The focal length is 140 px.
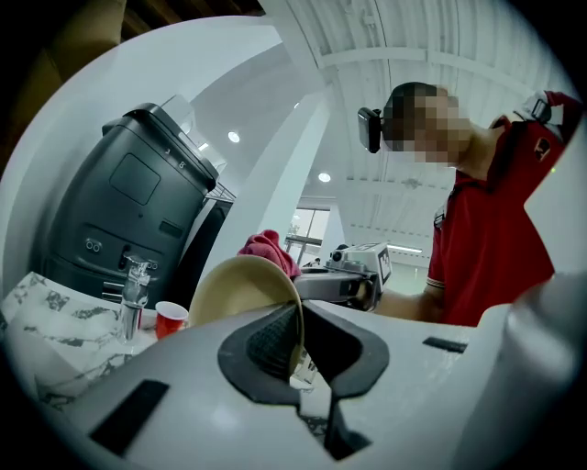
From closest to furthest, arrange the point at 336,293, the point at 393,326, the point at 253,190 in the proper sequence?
the point at 393,326
the point at 336,293
the point at 253,190

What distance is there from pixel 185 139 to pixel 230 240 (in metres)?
0.44

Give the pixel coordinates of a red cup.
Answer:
[170,318]

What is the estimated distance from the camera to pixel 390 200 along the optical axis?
2.40 m

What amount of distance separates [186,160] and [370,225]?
3887 millimetres

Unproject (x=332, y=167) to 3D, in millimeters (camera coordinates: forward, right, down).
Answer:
(2222, 654, -1146)

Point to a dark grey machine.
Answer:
(129,216)

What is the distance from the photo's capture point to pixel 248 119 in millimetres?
2220

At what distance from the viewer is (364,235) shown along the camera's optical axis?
158.71 inches

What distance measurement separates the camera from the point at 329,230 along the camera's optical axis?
539.5 cm

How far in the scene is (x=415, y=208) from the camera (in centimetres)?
226.9

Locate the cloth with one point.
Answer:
(268, 251)

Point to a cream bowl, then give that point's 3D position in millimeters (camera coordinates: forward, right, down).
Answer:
(240, 289), at (121, -51, 53)

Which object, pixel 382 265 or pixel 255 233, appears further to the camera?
pixel 255 233

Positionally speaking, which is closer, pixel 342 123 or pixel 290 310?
pixel 290 310

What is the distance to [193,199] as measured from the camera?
1.754 feet

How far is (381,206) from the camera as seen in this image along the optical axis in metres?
2.64

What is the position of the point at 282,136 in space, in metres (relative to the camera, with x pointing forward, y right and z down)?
(0.793, -0.083, -0.636)

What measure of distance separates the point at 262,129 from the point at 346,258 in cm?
309.6

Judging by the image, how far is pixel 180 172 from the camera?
43.0 cm

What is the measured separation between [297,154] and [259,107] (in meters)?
2.29

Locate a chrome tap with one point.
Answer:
(134,296)
